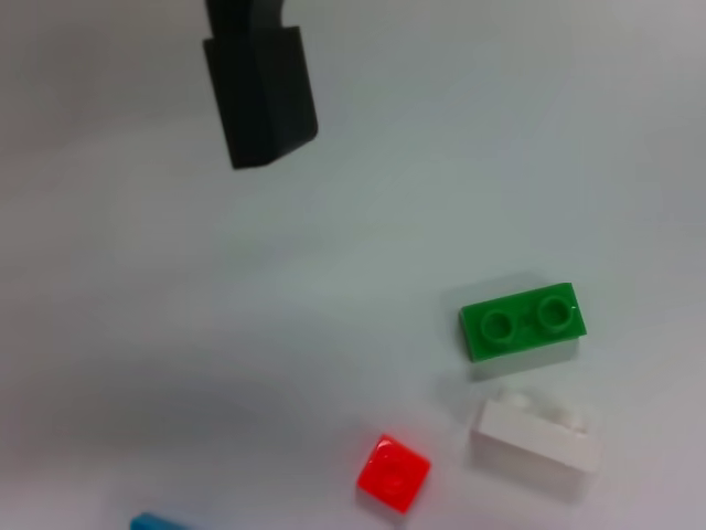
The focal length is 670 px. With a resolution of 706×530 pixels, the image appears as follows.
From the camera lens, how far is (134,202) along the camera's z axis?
0.210 metres

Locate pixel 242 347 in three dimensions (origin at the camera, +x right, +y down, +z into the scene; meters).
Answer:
(-0.031, 0.023, 0.200)

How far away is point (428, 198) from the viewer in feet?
0.670

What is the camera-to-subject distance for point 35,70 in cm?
21.9

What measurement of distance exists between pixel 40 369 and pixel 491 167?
0.149 m

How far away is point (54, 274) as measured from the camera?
0.208 m

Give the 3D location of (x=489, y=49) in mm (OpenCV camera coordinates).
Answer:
(45, -69, 210)

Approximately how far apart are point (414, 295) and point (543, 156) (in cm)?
5.8

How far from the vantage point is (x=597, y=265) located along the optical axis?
0.197 m

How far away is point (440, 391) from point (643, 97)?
108mm

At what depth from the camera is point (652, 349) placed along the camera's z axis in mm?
193

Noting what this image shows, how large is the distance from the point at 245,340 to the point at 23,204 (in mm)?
83

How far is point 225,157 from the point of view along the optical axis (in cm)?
21.0

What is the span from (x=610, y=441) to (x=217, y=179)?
0.138 m

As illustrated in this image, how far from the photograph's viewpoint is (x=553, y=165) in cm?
20.3

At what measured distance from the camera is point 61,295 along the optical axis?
20.6 centimetres

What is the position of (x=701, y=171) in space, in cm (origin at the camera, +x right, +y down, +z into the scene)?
(10.4, -2.9, 20.0)
